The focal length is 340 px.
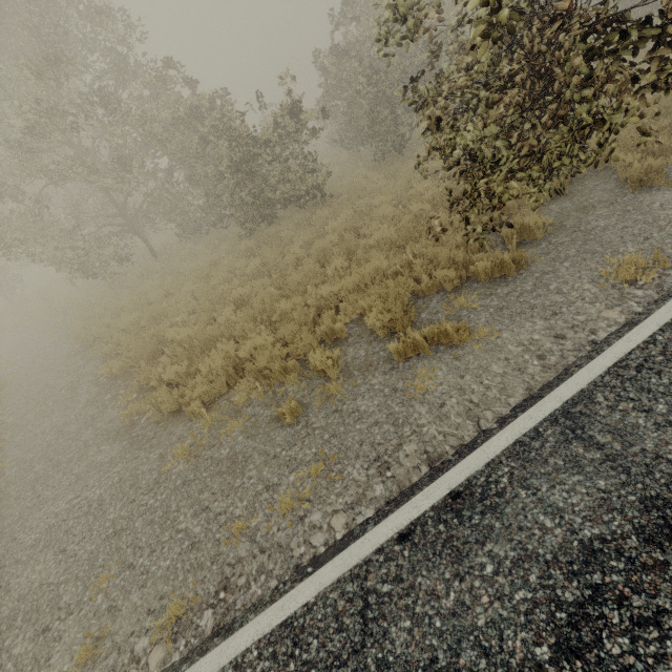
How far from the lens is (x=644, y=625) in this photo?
1974 millimetres

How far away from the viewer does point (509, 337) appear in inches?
173

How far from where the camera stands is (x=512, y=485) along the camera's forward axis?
2.86m

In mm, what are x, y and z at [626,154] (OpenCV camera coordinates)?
(5691, -3550, 6586)

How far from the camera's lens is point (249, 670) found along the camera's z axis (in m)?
2.58

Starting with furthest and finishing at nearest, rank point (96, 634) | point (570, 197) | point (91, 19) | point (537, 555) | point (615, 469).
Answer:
point (91, 19)
point (570, 197)
point (96, 634)
point (615, 469)
point (537, 555)

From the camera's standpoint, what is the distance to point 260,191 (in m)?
11.4

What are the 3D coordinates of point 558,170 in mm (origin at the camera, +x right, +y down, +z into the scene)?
(3170, -2361, 4797)

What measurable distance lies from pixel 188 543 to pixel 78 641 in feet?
4.25

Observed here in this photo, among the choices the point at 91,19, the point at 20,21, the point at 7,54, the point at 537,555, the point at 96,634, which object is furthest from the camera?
the point at 7,54

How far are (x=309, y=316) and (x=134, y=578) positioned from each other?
14.4ft

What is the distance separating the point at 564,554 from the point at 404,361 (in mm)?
2781

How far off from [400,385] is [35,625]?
16.6ft

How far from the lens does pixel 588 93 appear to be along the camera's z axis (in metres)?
3.15

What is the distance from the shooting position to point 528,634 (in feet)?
6.99

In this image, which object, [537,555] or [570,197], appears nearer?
[537,555]

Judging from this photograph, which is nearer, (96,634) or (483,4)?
(483,4)

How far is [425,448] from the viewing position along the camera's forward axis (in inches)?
142

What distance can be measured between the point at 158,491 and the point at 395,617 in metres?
3.67

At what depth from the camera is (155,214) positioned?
2005 cm

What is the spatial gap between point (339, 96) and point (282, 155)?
8.13m

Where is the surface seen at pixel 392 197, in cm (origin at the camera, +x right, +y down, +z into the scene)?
(164, -403, 981)

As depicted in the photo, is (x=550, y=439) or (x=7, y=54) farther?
(x=7, y=54)
